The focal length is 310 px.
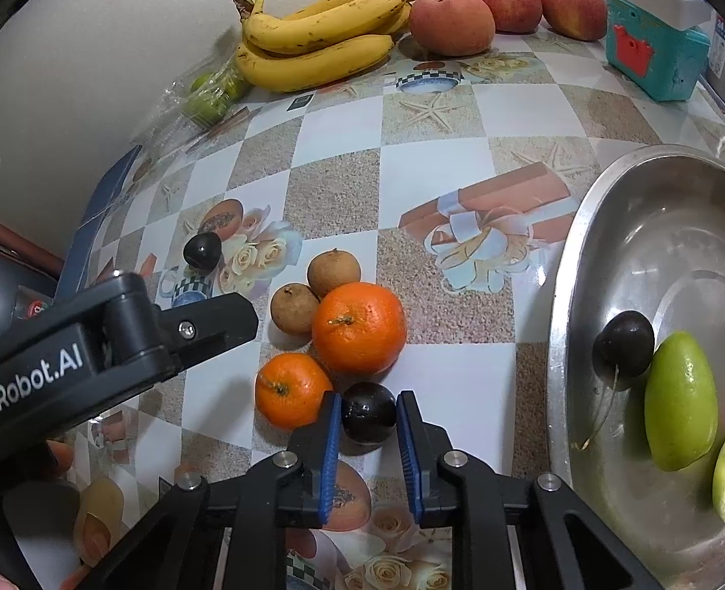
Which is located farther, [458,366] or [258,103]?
[258,103]

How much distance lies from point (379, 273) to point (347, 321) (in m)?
0.05

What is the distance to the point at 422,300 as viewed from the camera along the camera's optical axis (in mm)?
145

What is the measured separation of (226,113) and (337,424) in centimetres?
35.9

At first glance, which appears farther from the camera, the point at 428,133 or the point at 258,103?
the point at 258,103

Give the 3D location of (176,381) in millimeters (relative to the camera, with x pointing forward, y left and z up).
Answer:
(187, 132, -59)

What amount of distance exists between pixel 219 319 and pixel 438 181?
0.431ft

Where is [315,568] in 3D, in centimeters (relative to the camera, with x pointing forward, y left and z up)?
(11.2, 2.4, -13.7)

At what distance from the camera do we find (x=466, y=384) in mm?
125

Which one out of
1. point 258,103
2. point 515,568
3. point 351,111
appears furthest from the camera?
point 258,103

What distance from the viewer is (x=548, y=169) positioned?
0.462 feet

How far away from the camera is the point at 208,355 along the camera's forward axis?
0.09 metres

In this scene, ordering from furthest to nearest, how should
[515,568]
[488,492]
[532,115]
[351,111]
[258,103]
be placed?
[258,103], [351,111], [532,115], [515,568], [488,492]

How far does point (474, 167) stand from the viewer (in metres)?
0.16

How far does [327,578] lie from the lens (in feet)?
0.35

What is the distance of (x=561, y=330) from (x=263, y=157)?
0.770 ft

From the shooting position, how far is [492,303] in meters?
0.13

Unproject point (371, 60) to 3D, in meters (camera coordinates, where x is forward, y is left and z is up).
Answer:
(0.214, -0.007, 0.203)

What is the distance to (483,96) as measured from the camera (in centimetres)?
17.2

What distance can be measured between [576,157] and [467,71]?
0.12 metres

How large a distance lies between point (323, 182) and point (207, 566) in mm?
198

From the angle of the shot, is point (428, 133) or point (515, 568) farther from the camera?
point (428, 133)

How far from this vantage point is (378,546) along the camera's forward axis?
0.11 m
